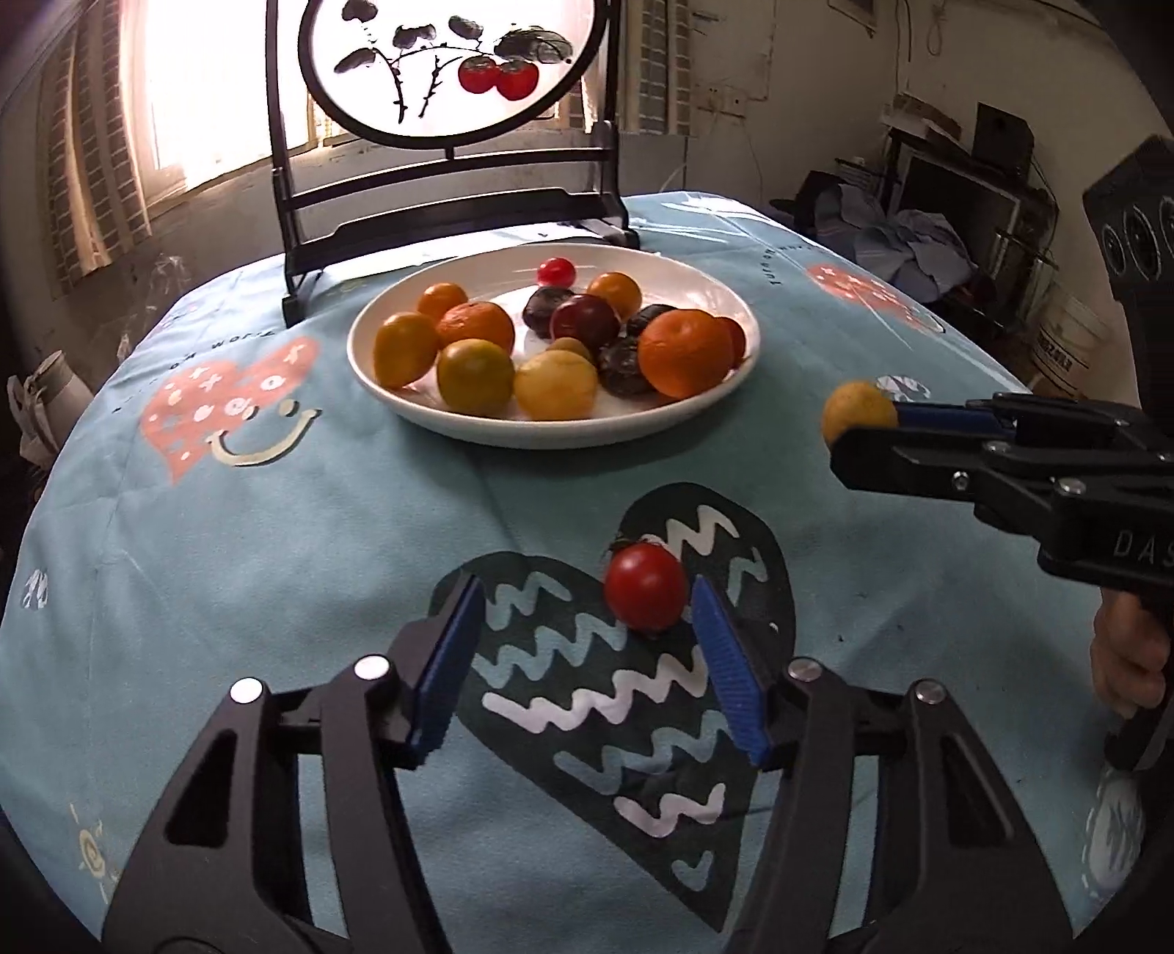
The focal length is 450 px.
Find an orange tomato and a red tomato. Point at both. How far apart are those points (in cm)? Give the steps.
Orange tomato: pixel (687, 349), depth ≈ 19.2 cm
Red tomato: pixel (646, 588), depth ≈ 14.5 cm
Difference across the image ≈ 9.5 cm
Depth difference = 19.2 − 14.5 = 4.7 cm
Straight-line distance = √(difference across the image² + depth difference²) = √(9.5² + 4.7²) = 10.6 cm
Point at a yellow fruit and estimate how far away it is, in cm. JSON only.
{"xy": [858, 402], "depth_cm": 11.2}
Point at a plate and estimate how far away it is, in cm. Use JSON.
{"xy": [499, 276], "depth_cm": 34.5}
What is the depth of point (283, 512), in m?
0.181
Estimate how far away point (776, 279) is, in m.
0.381
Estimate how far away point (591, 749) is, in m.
0.123
